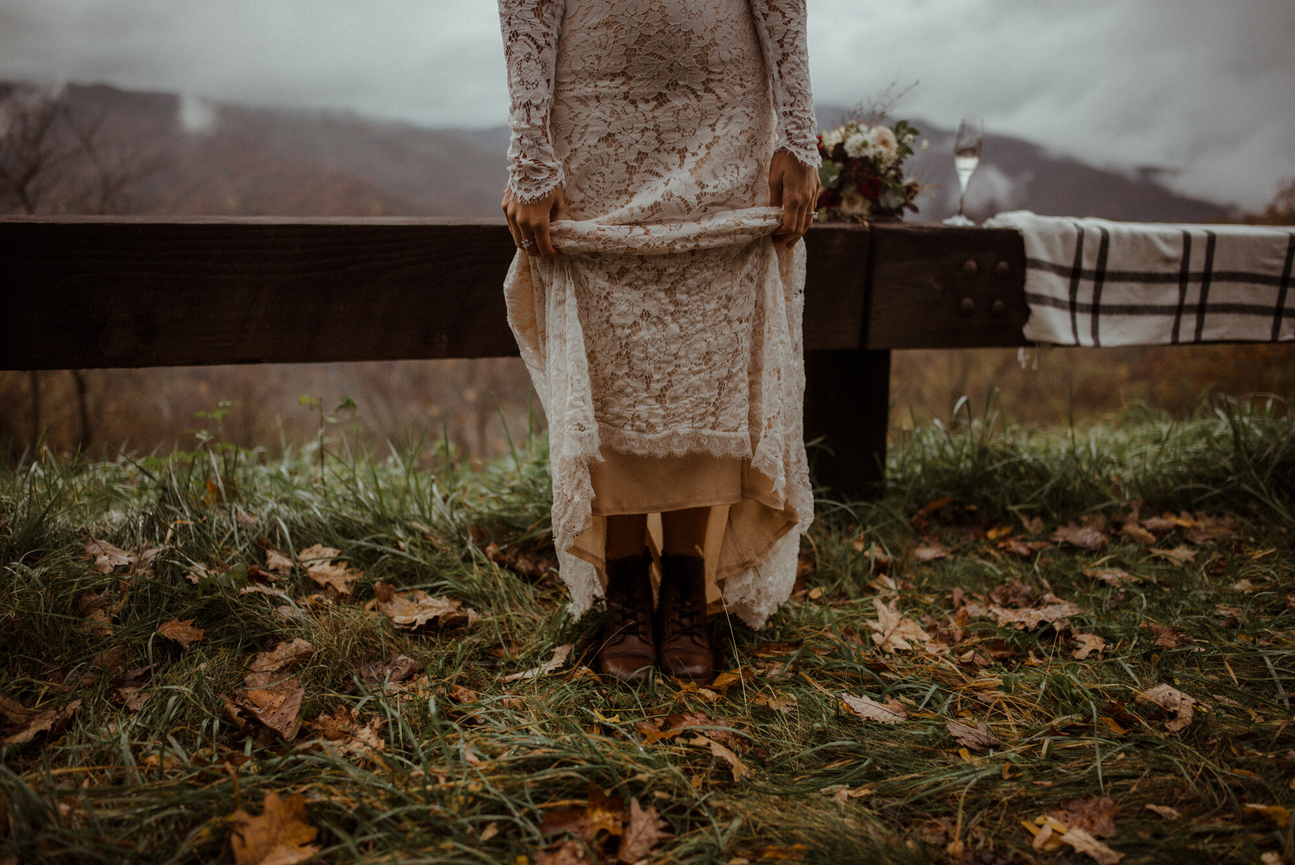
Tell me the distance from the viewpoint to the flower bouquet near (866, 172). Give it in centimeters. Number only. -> 163.6
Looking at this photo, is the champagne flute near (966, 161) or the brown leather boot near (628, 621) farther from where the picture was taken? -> champagne flute
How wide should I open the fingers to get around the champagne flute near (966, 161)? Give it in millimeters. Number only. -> 56
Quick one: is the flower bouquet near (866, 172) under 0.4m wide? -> yes
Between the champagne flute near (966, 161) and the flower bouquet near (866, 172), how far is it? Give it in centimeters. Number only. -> 25.5
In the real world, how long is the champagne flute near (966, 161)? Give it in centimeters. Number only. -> 23.2
